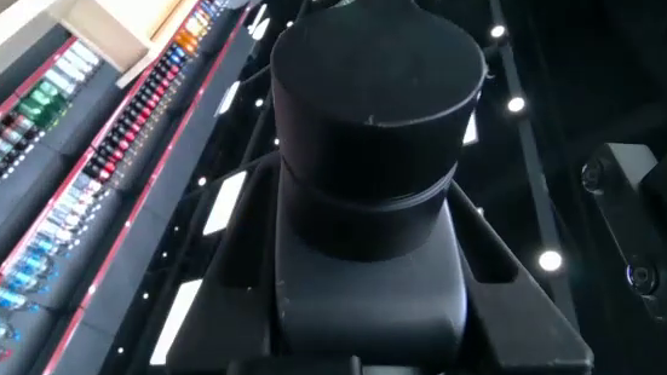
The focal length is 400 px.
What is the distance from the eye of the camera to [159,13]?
958mm

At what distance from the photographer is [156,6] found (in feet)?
3.150

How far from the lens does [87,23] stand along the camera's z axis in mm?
797

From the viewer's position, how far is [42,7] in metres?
0.567

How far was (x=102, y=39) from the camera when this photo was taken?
0.822m
